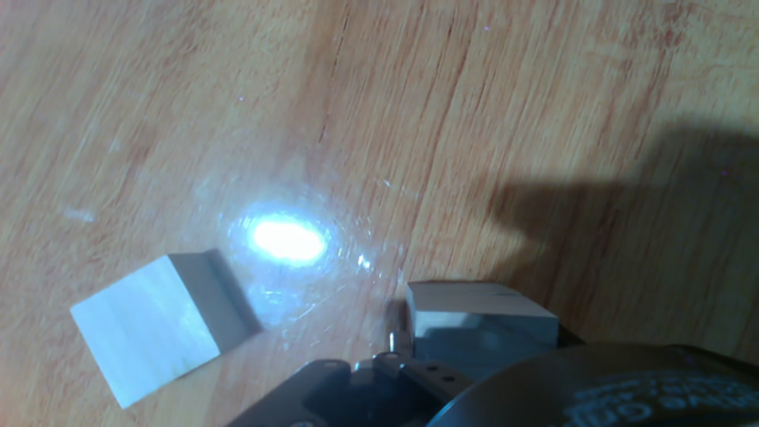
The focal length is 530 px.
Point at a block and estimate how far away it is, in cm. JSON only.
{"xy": [159, 322], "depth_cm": 23.5}
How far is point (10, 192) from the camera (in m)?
0.285
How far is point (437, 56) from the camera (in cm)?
28.8
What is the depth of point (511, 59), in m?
0.288
